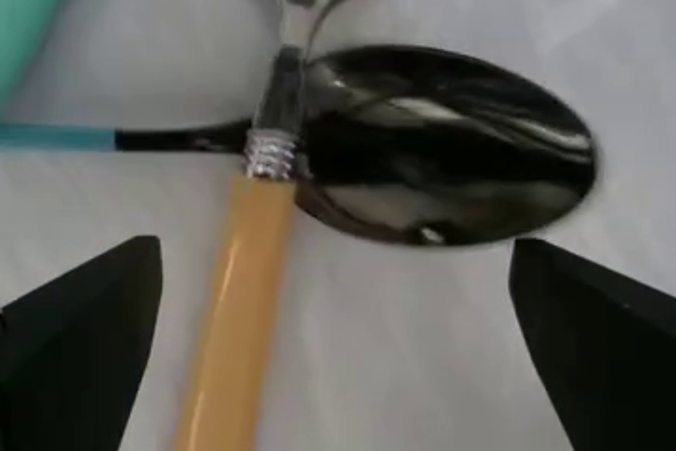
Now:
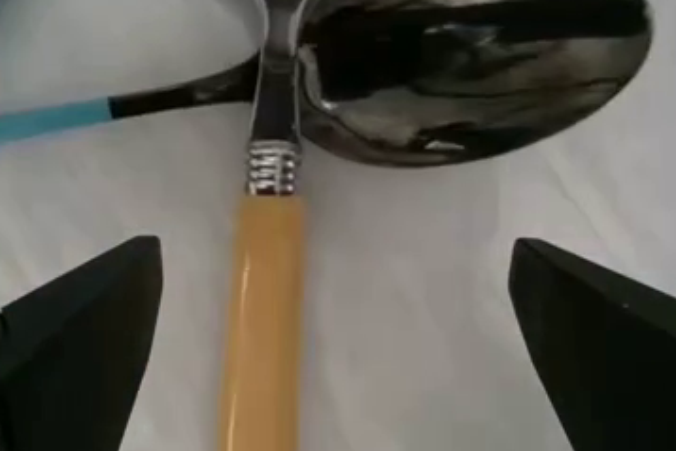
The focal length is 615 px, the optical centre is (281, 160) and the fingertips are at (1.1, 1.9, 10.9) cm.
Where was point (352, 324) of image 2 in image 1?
[335, 353]
